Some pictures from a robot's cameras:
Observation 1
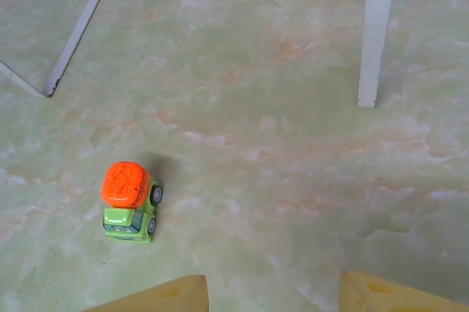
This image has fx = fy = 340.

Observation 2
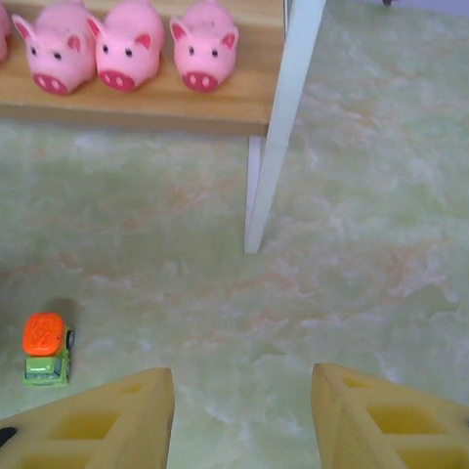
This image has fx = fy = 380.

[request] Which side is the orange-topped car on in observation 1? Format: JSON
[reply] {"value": "left"}
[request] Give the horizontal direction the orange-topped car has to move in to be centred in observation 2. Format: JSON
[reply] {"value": "right"}
